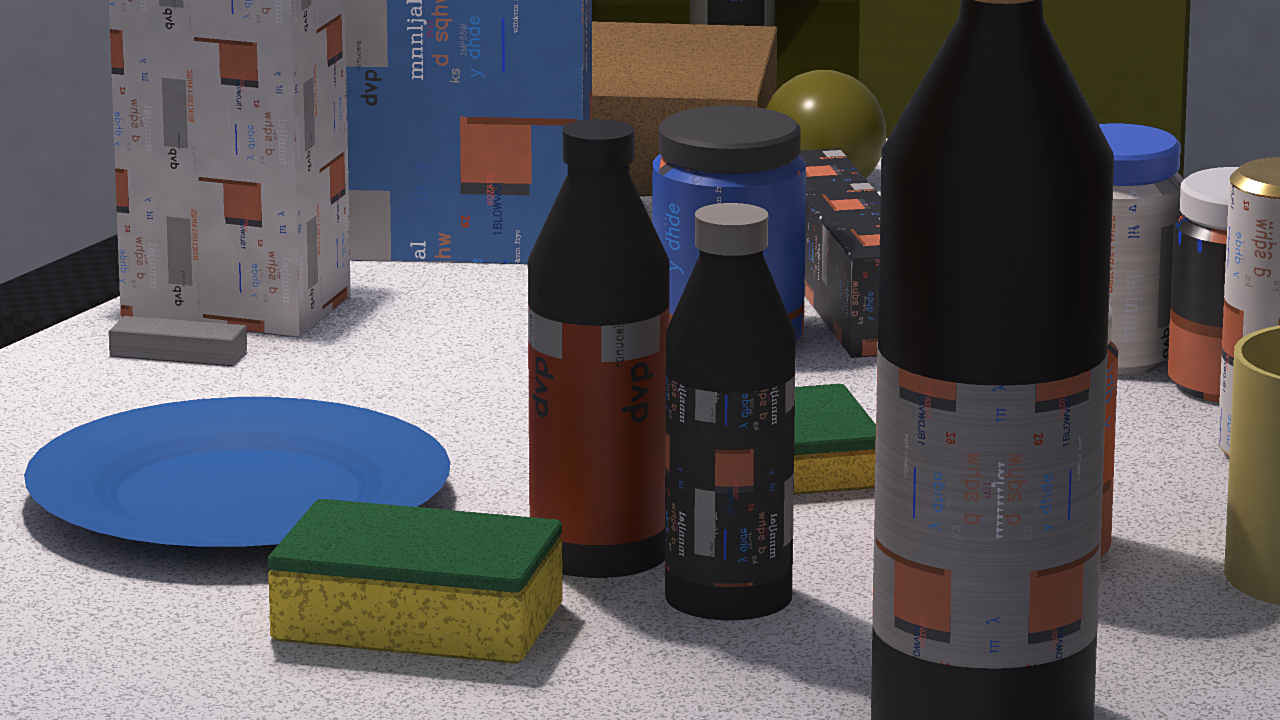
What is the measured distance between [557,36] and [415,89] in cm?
7.7

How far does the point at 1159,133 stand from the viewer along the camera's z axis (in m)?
2.237

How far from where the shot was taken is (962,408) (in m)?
1.771

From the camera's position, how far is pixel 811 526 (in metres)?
2.054

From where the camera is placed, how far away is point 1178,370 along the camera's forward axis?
2.210m

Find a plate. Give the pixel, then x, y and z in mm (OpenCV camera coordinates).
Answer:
[230, 468], at (-183, 49, 2110)

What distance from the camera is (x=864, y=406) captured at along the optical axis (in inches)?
86.59

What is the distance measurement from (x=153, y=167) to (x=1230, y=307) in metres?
0.536

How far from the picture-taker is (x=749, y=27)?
2619mm

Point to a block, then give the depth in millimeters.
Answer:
[178, 340], 2253 millimeters

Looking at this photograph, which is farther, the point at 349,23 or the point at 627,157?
the point at 349,23

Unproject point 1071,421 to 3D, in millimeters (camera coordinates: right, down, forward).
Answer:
(163, 23, 1782)

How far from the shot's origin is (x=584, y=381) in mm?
1969

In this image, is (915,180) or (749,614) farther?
(749,614)

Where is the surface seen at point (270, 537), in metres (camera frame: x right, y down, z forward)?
(-0.157, 0.076, 2.007)

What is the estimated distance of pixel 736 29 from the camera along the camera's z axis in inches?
102.96

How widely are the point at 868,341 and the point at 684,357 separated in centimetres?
35.1

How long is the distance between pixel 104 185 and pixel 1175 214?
8.726 feet
